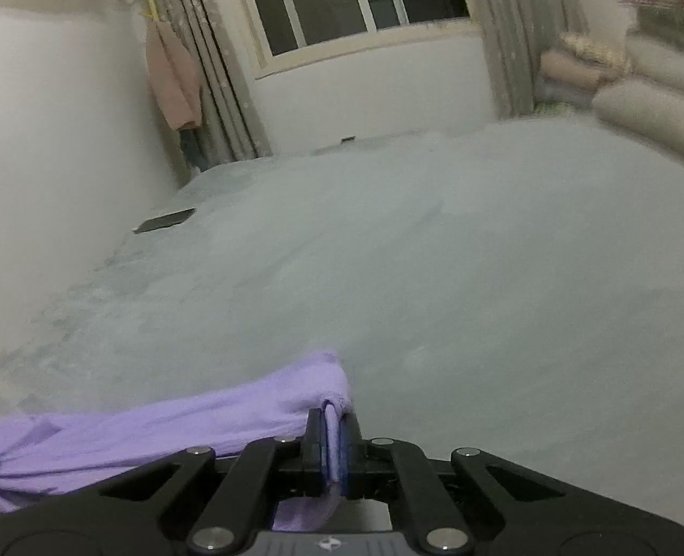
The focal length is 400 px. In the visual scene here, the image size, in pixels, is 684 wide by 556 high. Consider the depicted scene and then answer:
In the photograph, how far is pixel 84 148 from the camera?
1.579m

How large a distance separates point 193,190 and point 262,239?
2.447 feet

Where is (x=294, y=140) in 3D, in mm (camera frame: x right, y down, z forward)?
(-296, -890, 2440)

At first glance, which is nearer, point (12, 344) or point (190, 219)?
point (12, 344)

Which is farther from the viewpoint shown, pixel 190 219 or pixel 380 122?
pixel 380 122

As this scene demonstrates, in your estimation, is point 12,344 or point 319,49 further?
point 319,49

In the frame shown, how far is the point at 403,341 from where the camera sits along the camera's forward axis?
1.052ft

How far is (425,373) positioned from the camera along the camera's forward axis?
282mm

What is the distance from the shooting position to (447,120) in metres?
2.311

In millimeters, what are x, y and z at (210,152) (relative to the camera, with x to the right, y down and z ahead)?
(-810, -802, 2312)

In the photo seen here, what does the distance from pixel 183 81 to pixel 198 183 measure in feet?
3.608

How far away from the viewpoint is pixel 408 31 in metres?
2.119

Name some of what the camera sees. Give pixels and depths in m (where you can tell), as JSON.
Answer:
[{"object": "purple garment", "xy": [166, 432]}, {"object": "bed cover", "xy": [460, 287], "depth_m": 0.373}]

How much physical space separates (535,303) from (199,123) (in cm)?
221.1

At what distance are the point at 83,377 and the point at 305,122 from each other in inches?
89.92

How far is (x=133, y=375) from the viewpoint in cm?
37.1

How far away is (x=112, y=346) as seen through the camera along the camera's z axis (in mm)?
439

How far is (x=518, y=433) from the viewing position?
0.212 meters
